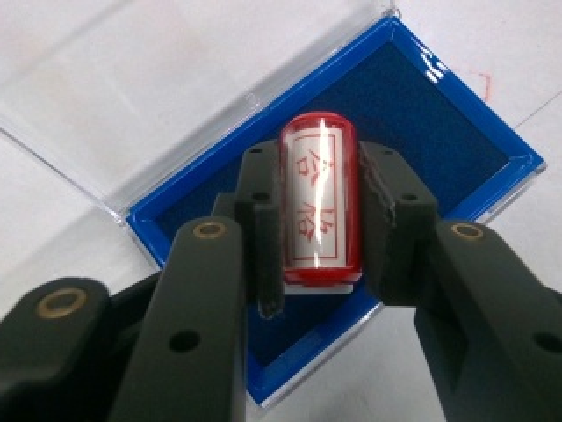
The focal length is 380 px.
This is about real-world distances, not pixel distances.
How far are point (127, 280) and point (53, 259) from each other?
3.3 cm

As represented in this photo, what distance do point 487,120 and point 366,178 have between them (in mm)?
70

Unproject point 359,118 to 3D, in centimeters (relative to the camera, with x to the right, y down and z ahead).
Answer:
(3.0, -3.5, 14.6)

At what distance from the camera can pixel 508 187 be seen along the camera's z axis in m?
0.134

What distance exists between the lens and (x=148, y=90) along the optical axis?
0.171 meters

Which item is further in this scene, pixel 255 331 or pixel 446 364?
pixel 255 331

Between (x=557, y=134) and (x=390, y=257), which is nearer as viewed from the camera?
(x=390, y=257)

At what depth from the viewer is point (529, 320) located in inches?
2.19

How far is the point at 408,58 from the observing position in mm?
149

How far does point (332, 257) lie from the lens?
0.098 meters

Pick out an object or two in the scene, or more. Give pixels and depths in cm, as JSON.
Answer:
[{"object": "blue ink pad case", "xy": [445, 132], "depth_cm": 14.1}, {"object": "red cylindrical stamp", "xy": [320, 201], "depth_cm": 10.1}]

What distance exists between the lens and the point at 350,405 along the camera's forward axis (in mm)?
137

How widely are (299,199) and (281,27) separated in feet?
0.354

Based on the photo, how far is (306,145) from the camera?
0.105 m

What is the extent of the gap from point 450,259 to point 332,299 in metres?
0.066

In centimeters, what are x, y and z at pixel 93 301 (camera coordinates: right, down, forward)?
(-3.1, 1.5, 6.4)

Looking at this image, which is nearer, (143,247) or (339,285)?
(339,285)

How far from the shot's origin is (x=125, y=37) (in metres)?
0.178
